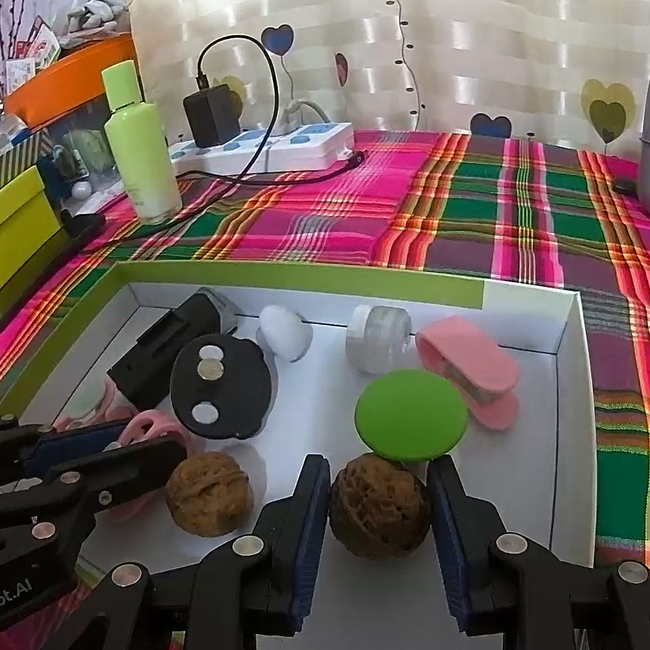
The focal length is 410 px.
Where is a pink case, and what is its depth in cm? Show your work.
Location: (456, 349)
Opposite edges: (430, 325), (517, 411)
Size in pixels = sqrt((517 - 430)^2 + (411 - 325)^2) = 122 px
True size ≈ 4.6 cm
Depth = focal length * true size / size in pixels = 410 * 4.6 / 122 = 15.5 cm
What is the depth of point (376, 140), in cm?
38.2
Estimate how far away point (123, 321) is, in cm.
21.3
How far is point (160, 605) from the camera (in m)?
0.062
